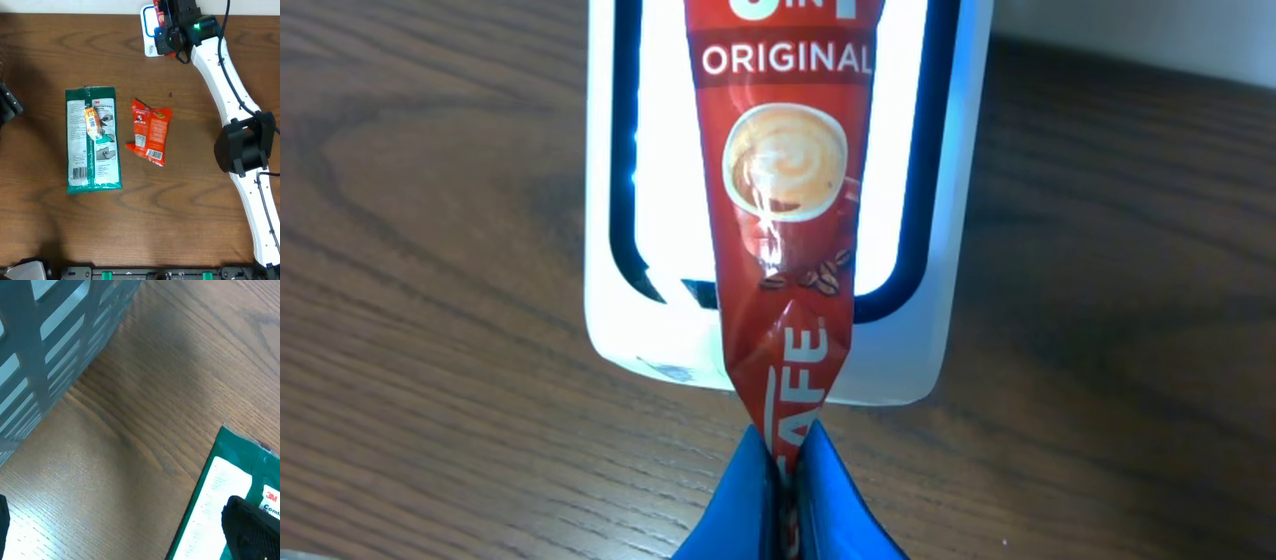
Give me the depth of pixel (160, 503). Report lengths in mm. About 290 mm
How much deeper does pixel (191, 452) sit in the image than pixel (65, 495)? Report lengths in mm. About 48 mm
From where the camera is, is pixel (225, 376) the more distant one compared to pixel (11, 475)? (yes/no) Yes
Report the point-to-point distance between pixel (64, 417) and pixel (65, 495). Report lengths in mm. About 85 mm
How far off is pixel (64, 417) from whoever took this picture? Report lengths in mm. About 278 mm
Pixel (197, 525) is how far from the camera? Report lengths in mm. About 290 mm
